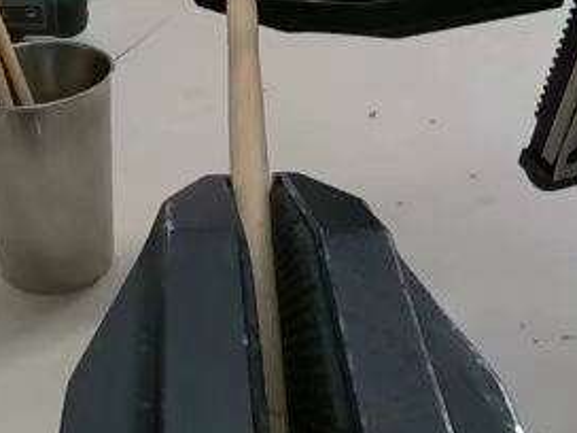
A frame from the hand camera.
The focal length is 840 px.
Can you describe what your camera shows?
My dark gripper jaws are around a pale wooden stick above a whitish surface, with a metal cup holding more sticks on the left and black objects partly in view at the top and right.
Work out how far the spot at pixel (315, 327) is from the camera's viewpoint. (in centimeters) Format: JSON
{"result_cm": 7.2}
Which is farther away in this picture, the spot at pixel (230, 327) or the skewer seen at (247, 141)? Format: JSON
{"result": "skewer seen at (247, 141)"}
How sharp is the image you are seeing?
Slightly soft and blurry
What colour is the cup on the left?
The cup is a silvery grey.
